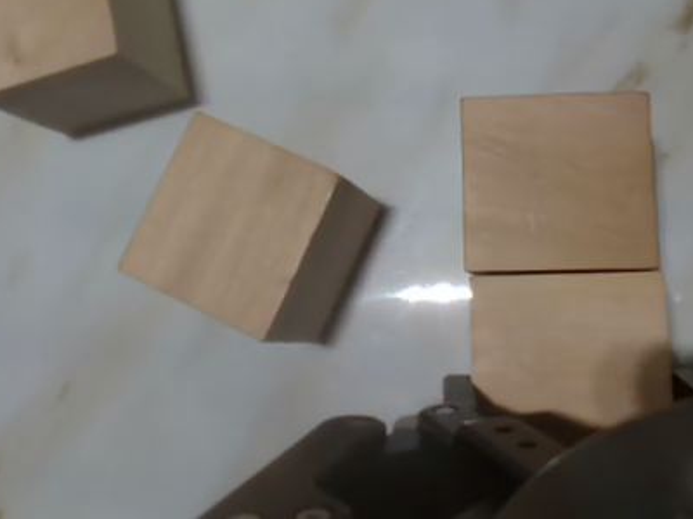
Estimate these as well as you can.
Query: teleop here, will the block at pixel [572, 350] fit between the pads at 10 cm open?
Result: Yes
